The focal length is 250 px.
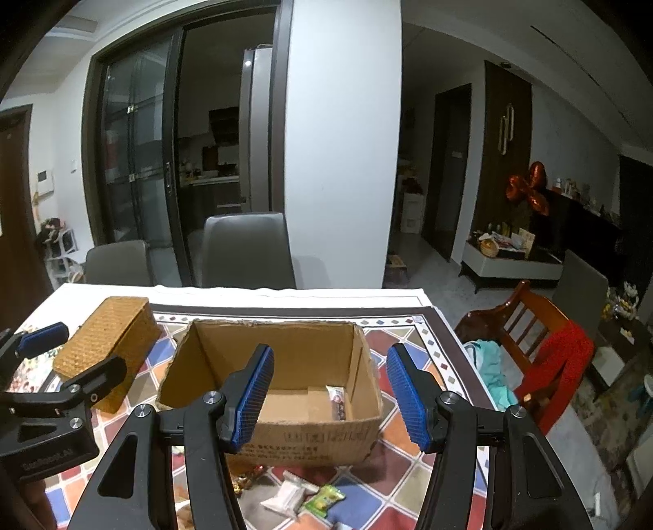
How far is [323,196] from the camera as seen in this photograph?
1.294 m

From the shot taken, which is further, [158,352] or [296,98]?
[296,98]

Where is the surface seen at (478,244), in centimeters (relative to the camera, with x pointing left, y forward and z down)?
(-138.1, 203.5, -33.9)

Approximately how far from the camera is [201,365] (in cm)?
32.4

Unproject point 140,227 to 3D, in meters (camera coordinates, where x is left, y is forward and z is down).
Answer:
(1.354, 1.395, -0.380)

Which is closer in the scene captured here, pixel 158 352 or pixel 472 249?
pixel 158 352

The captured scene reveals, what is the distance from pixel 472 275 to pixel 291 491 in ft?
8.355

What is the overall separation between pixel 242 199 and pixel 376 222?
0.873 meters

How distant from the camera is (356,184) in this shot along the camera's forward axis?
1.272 m

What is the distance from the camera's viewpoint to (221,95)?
98.03 inches

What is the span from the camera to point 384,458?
0.288m

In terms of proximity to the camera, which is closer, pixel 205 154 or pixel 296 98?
pixel 296 98

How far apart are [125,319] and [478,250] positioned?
2473mm

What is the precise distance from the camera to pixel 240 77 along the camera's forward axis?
2.387 meters

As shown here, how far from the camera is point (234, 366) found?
1.163ft

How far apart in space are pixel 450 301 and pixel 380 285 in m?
0.825

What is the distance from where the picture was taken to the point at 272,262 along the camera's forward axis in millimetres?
1035

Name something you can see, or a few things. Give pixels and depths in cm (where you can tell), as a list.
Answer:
- woven wicker box (108, 347)
- white packet (288, 495)
- green packet (325, 498)
- small packet (339, 402): 35.7 cm
- wooden chair (539, 338): 53.1 cm
- open cardboard box (310, 440): 21.4 cm
